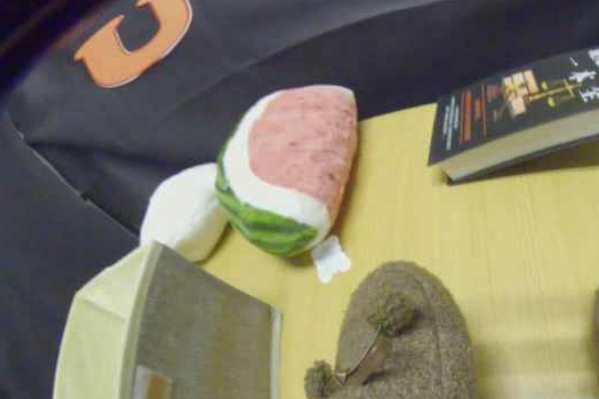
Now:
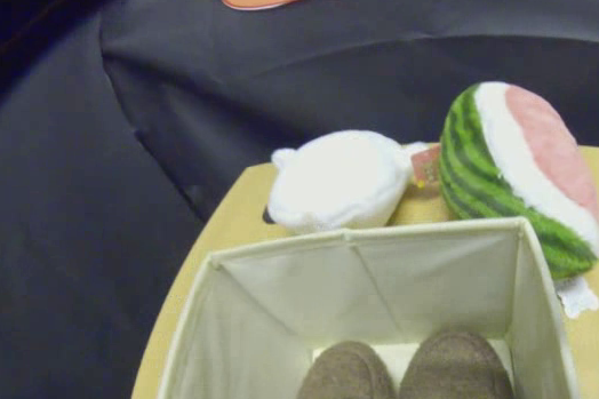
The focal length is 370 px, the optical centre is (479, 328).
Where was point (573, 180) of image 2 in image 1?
[279, 167]
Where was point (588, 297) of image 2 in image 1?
[340, 260]
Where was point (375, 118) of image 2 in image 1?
hidden
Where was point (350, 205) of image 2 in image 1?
[183, 230]
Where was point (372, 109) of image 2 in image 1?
hidden
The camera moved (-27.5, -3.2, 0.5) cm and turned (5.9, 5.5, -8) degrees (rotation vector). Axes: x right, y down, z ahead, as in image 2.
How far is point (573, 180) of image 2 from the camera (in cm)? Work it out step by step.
Match in image 1: (279, 167)
Lens distortion: too large to triangulate
Estimated depth ≈ 28.3 cm
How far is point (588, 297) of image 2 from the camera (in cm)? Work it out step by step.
Match in image 1: (340, 260)
Lens distortion: too large to triangulate
Estimated depth ≈ 35.0 cm
